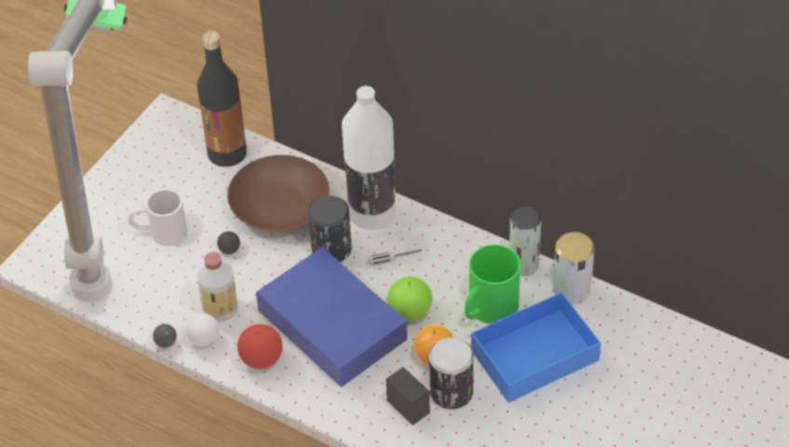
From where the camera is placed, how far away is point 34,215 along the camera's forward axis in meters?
4.56

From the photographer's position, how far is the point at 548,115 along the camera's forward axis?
366.1cm

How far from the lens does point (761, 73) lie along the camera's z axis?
328.2 cm

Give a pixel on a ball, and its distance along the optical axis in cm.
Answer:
(165, 335), 322.3 cm

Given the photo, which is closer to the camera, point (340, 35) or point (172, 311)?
point (172, 311)

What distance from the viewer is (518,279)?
3216 mm

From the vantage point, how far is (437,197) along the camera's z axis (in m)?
4.04

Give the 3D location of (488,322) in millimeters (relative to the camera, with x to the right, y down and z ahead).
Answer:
(165, 173, 3265)

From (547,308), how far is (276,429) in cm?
106.3

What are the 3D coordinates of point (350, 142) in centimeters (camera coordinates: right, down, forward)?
(-7.7, -14.0, 325.9)

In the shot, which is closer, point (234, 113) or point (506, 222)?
point (234, 113)

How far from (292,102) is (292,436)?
2.397ft

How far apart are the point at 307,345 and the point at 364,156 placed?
0.34 metres

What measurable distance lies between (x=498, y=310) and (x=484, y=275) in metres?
0.09

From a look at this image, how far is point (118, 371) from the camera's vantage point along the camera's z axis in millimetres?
4246

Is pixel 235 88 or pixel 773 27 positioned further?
pixel 235 88

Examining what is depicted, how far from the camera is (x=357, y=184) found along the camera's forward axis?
3.33 meters

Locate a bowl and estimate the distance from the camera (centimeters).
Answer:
(275, 192), 347.8 centimeters

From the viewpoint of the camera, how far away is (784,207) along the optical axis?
11.433ft
